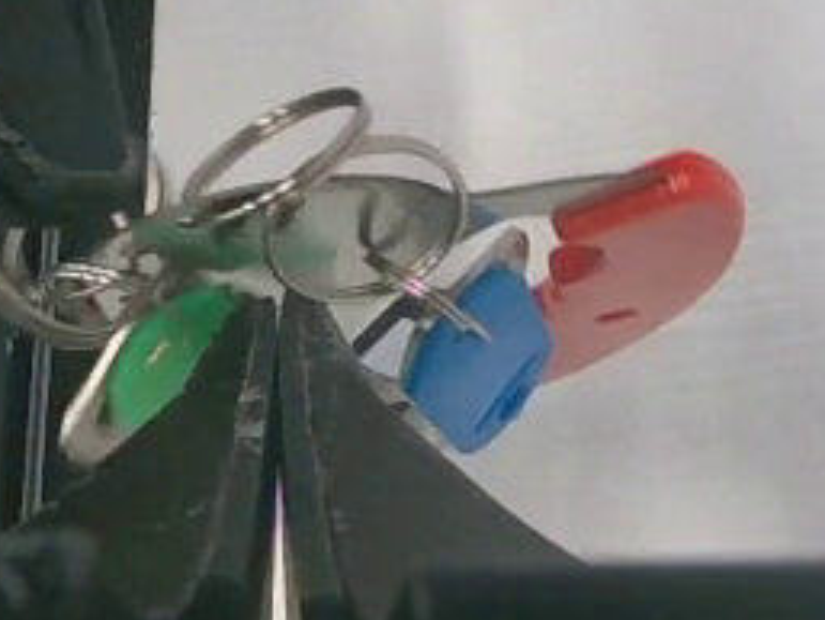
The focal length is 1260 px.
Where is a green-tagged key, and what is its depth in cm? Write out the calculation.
Location: (162, 358)
Edges: (112, 432), (207, 283)
Apparent size = sqrt((207 - 112)**2 + (432 - 283)**2) = 177 px
Real size ~ 2.0 cm
Distance = focal length * real size / apparent size = 1260 * 2.0 / 177 = 14.2 cm
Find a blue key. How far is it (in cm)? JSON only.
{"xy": [473, 383], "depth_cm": 15.3}
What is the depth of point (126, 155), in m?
0.13
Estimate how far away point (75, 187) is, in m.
0.13
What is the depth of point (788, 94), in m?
0.30
